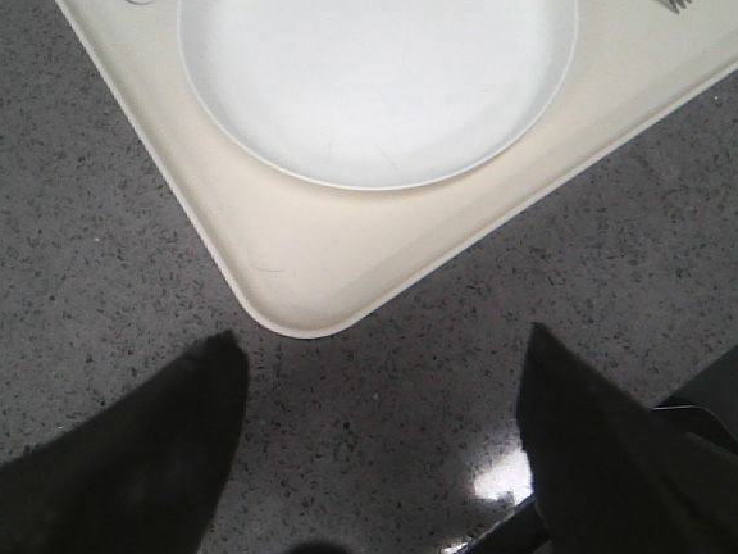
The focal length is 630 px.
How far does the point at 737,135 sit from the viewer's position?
0.934 feet

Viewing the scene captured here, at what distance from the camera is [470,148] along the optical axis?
286 millimetres

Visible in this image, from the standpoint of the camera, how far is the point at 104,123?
0.303 meters

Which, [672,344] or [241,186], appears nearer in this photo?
[672,344]

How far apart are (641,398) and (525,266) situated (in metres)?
0.070

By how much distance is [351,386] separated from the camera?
0.263 meters

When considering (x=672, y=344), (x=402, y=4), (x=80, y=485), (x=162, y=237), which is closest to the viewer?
(x=80, y=485)

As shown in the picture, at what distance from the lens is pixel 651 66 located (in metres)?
0.296

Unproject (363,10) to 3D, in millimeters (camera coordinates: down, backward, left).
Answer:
(-134, -311, 3)

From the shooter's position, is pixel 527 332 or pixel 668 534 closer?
pixel 668 534

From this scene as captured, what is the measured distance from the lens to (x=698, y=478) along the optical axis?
0.073 m

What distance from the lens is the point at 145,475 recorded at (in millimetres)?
84

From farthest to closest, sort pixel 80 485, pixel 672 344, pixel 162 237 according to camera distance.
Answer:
pixel 162 237
pixel 672 344
pixel 80 485

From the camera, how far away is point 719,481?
0.239 ft

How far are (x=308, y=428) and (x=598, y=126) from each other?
0.189 m

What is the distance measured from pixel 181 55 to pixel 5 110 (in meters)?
0.094

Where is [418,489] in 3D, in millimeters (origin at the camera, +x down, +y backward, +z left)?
(82, -251, -19)

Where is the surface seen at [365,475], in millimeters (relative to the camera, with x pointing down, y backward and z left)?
(78, -253, 1)

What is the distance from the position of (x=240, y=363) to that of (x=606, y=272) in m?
0.200

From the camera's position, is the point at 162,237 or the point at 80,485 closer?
the point at 80,485

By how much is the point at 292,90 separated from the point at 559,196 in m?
0.136

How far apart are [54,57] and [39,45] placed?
0.038 ft

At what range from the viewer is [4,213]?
293 mm
